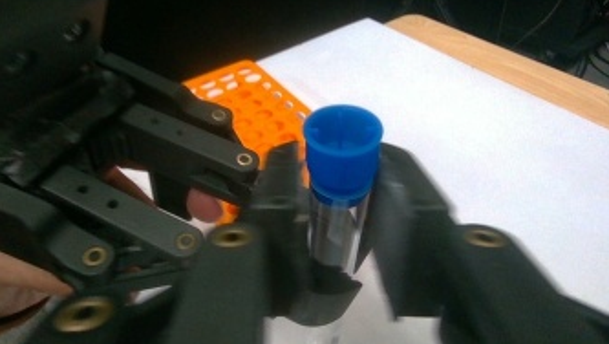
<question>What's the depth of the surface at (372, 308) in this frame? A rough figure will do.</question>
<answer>28 centimeters.</answer>
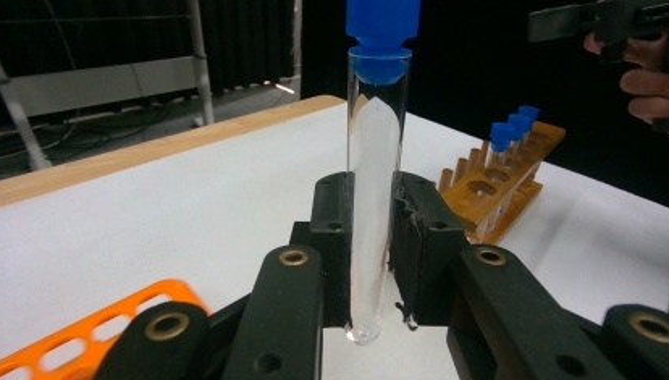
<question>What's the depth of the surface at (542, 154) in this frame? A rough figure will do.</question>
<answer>33 centimeters.</answer>
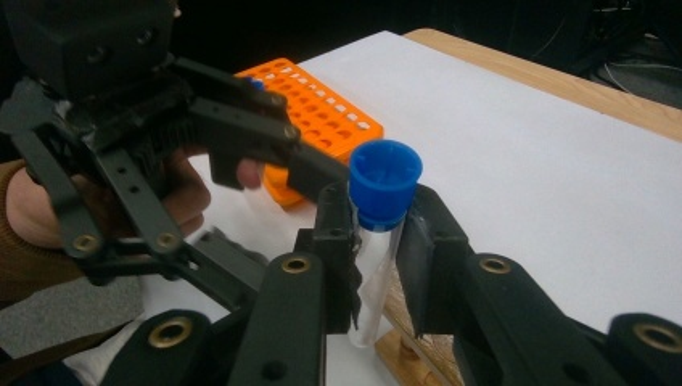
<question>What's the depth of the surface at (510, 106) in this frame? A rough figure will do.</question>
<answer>42 centimeters.</answer>
